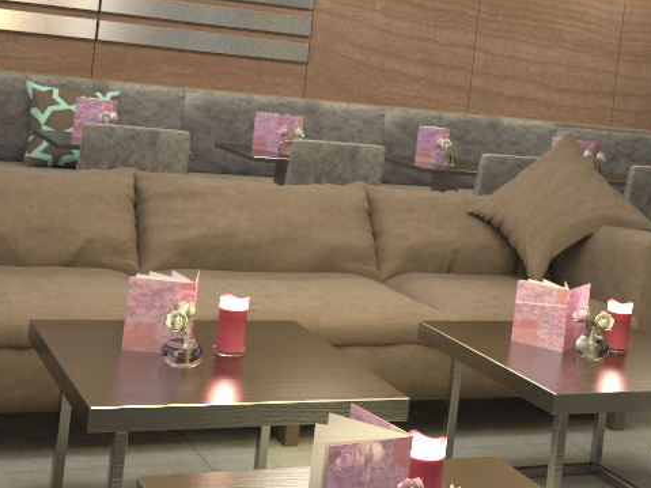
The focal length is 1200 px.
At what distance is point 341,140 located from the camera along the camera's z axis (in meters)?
6.02

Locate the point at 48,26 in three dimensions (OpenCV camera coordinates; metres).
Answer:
(-1.27, -1.00, 5.52)

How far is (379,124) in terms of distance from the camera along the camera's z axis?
609 cm

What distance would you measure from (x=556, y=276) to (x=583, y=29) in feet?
9.39

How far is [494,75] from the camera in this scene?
21.3ft

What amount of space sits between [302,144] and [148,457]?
160 centimetres

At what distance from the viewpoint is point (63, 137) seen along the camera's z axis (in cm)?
471

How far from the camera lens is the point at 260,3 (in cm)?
591

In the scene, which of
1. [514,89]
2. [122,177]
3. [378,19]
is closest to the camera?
[122,177]

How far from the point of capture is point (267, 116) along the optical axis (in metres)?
5.11

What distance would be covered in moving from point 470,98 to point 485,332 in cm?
342

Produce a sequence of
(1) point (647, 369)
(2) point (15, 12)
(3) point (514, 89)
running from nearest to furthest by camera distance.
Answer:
(1) point (647, 369), (2) point (15, 12), (3) point (514, 89)

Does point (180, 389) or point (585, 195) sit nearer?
point (180, 389)

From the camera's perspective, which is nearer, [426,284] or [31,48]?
[426,284]

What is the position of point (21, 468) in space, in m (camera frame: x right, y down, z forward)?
(-0.74, 0.54, 3.13)

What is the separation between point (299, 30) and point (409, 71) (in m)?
0.67

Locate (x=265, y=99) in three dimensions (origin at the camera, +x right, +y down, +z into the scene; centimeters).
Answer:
(-29, -70, 584)

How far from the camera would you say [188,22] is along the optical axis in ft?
19.0

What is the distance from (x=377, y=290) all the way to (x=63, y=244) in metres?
0.93

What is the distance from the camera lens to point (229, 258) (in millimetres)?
3742

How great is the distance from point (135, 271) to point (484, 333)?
3.56ft

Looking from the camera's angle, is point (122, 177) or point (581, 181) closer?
point (122, 177)

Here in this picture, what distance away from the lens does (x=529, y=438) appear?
3.76 m
